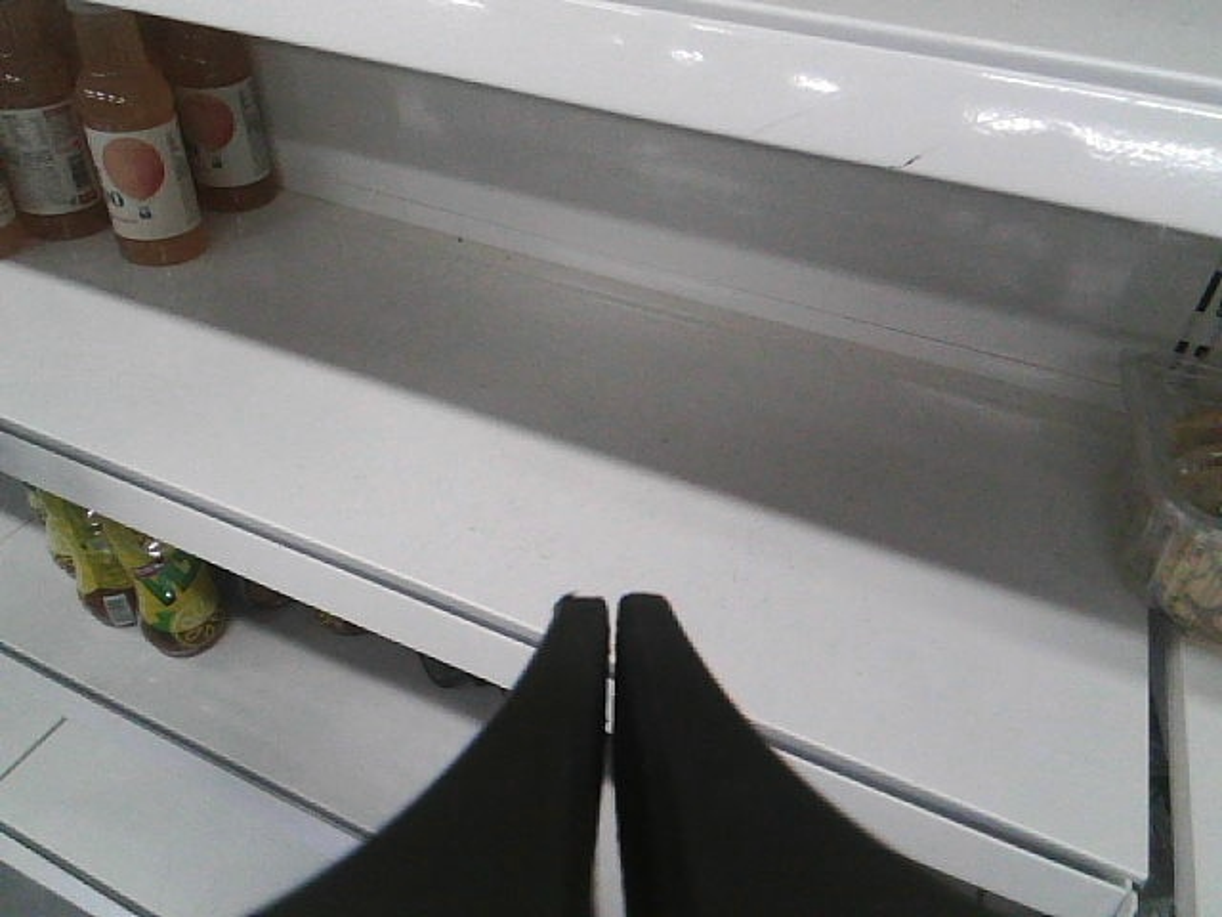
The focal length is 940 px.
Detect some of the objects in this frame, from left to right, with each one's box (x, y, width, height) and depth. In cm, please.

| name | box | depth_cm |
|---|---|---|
| orange sauce bottle | [0, 0, 107, 239] | 71.1 |
| green yellow bottle | [29, 487, 45, 88] | 78.0 |
| orange sauce bottle | [69, 0, 139, 266] | 64.5 |
| green yellow bottle | [103, 520, 124, 137] | 76.4 |
| orange sauce bottle | [155, 21, 122, 191] | 71.1 |
| green yellow bottle | [239, 577, 55, 32] | 81.3 |
| clear plastic food container | [1123, 355, 99, 285] | 44.5 |

